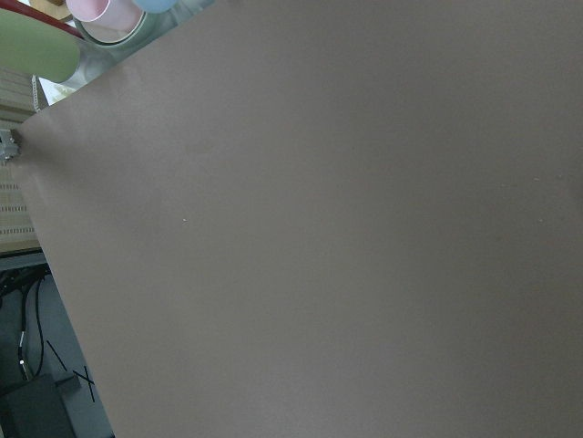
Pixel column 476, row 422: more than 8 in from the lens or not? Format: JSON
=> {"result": true}
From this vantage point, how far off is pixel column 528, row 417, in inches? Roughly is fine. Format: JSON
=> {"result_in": 17}
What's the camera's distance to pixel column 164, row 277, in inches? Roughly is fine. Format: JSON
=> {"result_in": 21}
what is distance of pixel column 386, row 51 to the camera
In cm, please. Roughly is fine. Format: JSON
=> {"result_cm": 45}
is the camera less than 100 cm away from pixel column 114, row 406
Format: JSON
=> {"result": true}
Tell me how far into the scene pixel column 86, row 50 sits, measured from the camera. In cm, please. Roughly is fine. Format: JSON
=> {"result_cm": 60}
